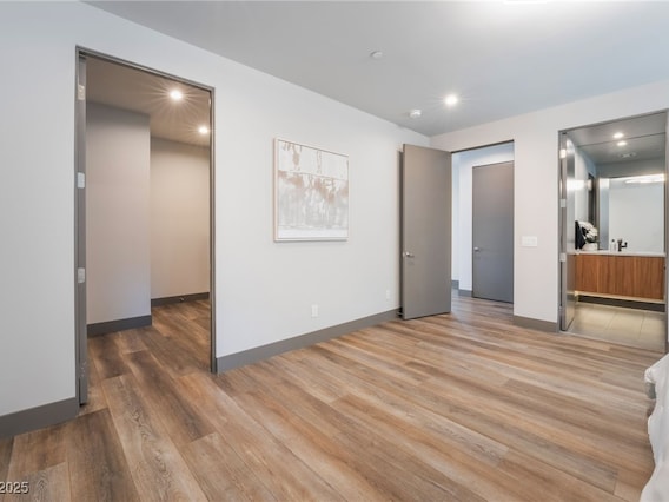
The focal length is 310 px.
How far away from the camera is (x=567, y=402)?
2128 mm

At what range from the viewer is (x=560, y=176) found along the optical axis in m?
3.67

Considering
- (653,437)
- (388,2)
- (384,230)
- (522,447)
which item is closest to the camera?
(653,437)

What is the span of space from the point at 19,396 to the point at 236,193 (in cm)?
191

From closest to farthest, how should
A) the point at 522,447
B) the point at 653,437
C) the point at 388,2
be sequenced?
the point at 653,437, the point at 522,447, the point at 388,2

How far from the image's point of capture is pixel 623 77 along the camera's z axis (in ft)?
9.72

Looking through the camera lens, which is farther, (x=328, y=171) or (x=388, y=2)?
(x=328, y=171)

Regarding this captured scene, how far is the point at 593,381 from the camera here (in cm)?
244

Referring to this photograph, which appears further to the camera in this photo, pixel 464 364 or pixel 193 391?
pixel 464 364

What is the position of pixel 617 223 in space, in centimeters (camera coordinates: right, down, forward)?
(581, -57, 625)

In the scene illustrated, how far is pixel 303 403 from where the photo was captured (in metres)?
2.17

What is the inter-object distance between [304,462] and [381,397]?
803mm

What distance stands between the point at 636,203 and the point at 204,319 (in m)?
8.23

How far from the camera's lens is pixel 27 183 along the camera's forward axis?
1877 millimetres

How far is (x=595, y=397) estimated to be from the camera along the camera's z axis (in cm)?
219

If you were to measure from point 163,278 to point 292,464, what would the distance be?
4.61 meters

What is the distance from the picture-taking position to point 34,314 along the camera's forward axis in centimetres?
190

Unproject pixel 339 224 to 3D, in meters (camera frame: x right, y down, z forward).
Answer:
(0.07, -0.31, 3.60)

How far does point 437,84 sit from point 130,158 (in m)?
3.74

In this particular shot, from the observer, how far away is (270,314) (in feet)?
9.92

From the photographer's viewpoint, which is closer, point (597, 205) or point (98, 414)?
point (98, 414)

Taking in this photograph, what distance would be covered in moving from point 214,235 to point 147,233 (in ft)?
6.57

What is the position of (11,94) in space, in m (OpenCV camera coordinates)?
(-1.88, -0.91, 1.83)
